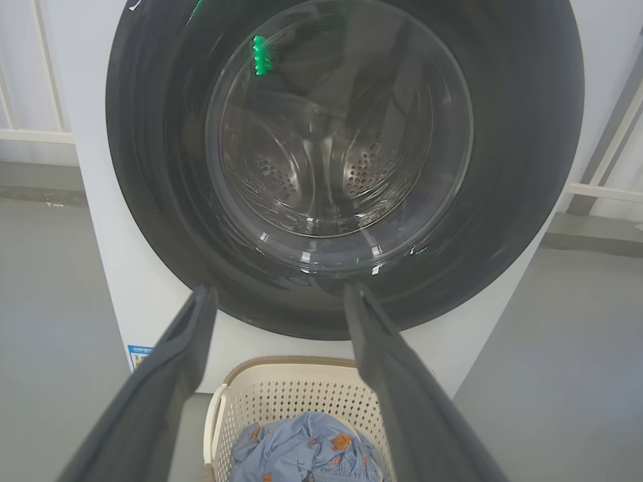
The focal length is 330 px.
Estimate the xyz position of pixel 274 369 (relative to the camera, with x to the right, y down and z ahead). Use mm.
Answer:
(-73, 203, 519)

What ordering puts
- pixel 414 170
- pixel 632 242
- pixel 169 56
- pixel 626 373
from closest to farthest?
pixel 169 56, pixel 414 170, pixel 626 373, pixel 632 242

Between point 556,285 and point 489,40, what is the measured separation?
1037 millimetres

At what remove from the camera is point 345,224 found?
462mm

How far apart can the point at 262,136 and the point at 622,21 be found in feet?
1.242

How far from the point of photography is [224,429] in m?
0.445

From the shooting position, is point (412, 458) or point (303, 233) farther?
point (303, 233)

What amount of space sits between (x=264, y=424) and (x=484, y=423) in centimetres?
39.4

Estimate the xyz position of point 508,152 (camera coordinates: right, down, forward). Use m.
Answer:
(0.192, -0.091, 0.357)

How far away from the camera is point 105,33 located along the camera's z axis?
0.285m

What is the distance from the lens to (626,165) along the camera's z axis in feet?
4.425

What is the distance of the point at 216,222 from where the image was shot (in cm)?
39.1

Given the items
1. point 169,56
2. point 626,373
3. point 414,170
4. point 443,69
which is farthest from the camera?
point 626,373

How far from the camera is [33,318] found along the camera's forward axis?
0.646 metres

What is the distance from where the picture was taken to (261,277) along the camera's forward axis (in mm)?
416

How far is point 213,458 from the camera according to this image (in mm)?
377

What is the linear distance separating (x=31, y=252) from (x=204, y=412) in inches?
27.78

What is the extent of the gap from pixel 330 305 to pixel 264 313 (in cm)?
8.6

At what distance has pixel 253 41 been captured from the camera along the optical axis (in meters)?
0.314

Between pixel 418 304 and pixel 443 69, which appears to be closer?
pixel 443 69

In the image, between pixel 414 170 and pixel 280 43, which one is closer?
pixel 280 43

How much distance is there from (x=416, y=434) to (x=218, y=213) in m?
0.362

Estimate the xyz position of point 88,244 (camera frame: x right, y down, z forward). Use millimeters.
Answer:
(-667, 11, 889)
